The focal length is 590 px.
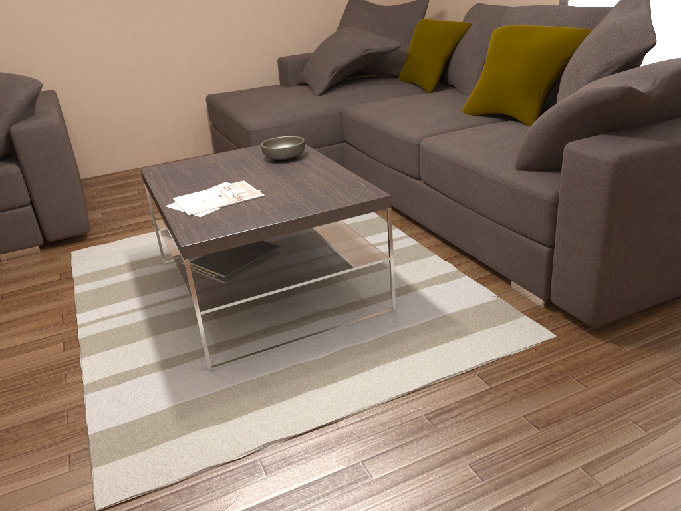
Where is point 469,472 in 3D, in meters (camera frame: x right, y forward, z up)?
(0.39, 1.80, -0.66)

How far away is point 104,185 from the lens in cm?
466

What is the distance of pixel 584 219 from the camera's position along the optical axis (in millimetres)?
2197

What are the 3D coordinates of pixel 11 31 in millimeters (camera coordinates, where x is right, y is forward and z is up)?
(-2387, 4281, 1625)

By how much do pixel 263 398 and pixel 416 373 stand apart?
0.58 metres

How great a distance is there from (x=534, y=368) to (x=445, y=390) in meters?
0.36

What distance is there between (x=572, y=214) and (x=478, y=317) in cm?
60

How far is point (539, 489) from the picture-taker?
173 cm

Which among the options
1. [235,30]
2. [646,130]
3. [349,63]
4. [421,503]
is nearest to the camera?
[421,503]

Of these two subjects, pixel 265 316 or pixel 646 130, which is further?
pixel 265 316

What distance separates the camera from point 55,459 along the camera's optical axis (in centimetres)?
199

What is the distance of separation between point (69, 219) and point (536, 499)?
3016mm

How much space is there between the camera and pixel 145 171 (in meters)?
2.97

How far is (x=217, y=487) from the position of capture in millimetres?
1831

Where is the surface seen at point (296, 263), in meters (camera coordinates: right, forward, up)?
(-0.19, 2.56, -0.04)

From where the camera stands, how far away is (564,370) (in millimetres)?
2198

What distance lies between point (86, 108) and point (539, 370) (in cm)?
403

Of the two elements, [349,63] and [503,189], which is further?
[349,63]

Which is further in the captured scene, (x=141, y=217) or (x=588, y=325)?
(x=141, y=217)

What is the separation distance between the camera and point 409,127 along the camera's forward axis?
3.34 m

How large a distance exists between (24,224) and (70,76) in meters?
1.64

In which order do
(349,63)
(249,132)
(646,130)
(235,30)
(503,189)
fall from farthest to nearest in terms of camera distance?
(235,30) > (349,63) > (249,132) > (503,189) > (646,130)

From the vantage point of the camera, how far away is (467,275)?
2.90 m
